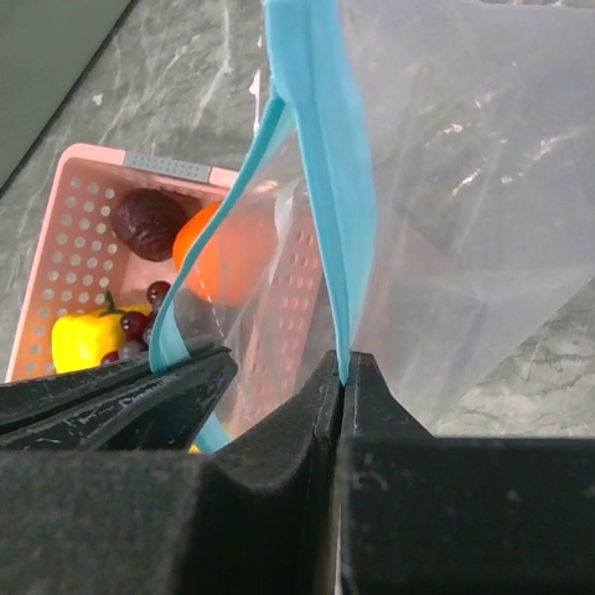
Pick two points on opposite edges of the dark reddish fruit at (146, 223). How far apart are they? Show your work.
True span ≈ 5.1 cm
Edges: (131, 249), (165, 193)
Apparent span = √((165 − 131)² + (249 − 193)²) = 66 px
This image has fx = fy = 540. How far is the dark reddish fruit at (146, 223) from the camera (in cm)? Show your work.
Distance from the camera = focal length × true span ÷ apparent span = 540 × 5.1 ÷ 66 = 41.7 cm
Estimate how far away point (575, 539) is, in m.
0.030
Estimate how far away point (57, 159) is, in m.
0.524
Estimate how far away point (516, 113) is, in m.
0.362
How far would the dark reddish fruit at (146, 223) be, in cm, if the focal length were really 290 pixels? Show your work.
Distance from the camera = focal length × true span ÷ apparent span = 290 × 5.1 ÷ 66 = 22.4 cm
